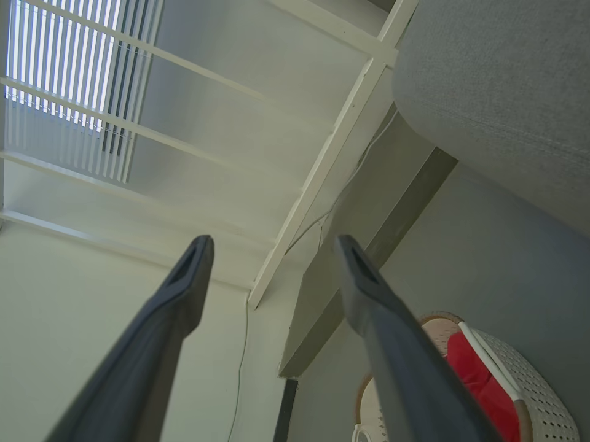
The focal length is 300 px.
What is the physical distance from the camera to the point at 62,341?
817 mm

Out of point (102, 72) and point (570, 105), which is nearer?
point (570, 105)

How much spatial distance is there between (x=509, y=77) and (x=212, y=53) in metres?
0.86

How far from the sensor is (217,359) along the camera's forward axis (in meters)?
0.98

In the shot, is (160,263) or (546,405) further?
(160,263)

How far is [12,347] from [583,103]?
48.07 inches

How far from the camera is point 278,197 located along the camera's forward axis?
1.14 metres

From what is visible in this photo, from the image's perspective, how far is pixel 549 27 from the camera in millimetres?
211

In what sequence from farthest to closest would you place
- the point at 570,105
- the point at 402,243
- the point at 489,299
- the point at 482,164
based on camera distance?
the point at 402,243, the point at 489,299, the point at 482,164, the point at 570,105

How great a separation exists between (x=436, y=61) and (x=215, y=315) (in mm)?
941

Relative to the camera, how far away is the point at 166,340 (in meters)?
0.07

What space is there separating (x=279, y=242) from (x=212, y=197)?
0.33 m

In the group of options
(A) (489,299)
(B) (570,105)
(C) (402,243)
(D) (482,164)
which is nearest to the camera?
(B) (570,105)

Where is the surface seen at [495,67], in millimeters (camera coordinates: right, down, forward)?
(163, -126, 255)

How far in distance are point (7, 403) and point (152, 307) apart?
3.648 ft

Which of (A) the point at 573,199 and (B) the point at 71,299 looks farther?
(B) the point at 71,299

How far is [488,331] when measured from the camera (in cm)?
54.0

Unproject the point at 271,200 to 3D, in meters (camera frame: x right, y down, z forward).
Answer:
(-0.089, -0.078, 1.136)

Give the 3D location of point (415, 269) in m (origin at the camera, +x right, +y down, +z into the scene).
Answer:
(0.283, 0.116, 0.747)

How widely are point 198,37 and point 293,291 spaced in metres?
0.91

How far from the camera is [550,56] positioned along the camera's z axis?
207 millimetres

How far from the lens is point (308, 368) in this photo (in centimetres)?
104.2

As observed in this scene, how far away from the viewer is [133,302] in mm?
917
